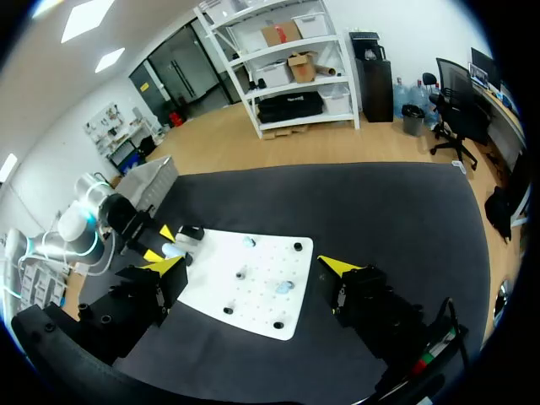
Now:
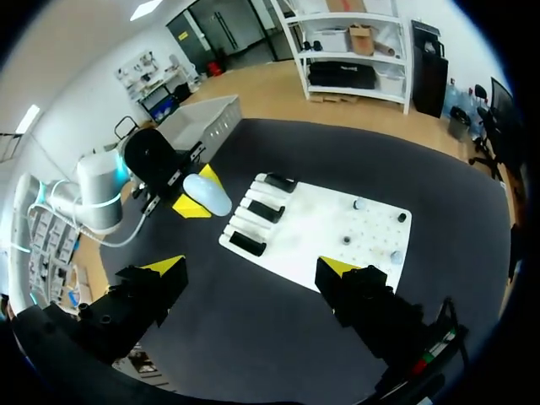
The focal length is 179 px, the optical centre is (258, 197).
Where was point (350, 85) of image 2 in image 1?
[298, 115]
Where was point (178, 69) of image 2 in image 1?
[142, 122]
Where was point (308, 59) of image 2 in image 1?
[256, 98]
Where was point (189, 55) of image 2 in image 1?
[151, 106]
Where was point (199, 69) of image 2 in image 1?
[162, 120]
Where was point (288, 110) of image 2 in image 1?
[243, 153]
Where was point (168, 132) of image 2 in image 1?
[125, 191]
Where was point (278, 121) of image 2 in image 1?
[203, 175]
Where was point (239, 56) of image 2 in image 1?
[197, 103]
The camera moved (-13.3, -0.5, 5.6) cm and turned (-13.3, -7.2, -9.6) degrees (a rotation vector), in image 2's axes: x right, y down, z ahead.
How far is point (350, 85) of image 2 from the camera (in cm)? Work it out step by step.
Same point in image 1: (298, 115)
Lens distortion: too large to triangulate
Depth ≈ 140.2 cm
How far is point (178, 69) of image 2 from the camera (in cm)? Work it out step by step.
Same point in image 1: (142, 122)
Lens distortion: too large to triangulate
Depth ≈ 306.8 cm
